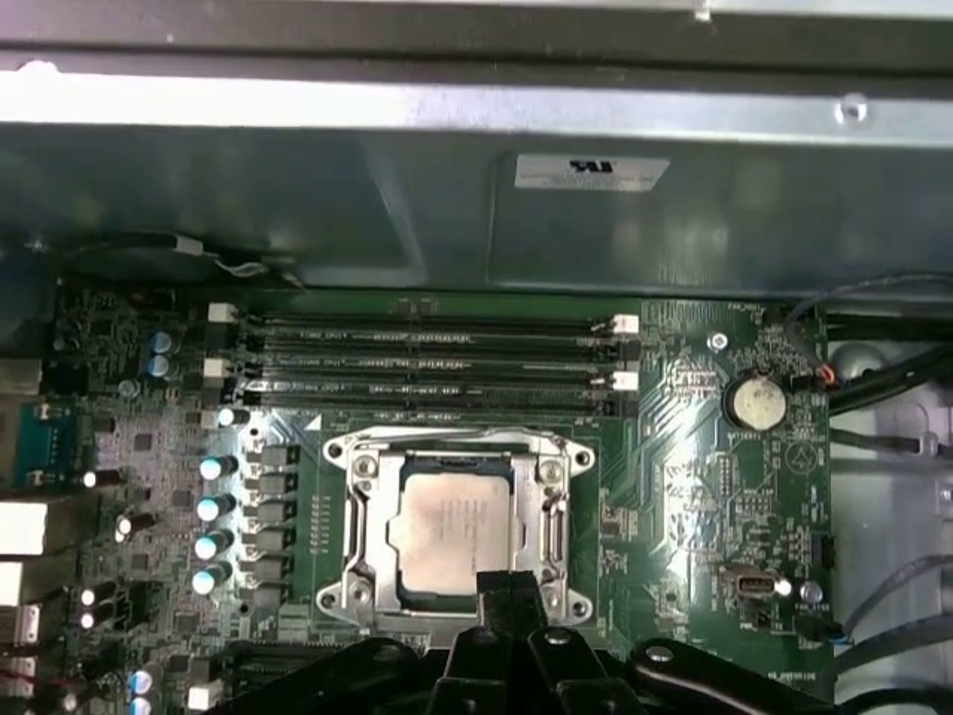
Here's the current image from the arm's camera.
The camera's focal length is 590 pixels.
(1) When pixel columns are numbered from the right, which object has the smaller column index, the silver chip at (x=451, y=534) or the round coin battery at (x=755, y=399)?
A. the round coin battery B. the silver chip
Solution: A.
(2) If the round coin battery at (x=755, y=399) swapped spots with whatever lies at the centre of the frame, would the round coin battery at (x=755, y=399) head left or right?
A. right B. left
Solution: B.
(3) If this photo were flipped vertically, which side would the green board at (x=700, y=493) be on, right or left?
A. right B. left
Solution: A.
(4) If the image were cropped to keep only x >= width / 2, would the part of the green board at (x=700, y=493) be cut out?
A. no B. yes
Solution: A.
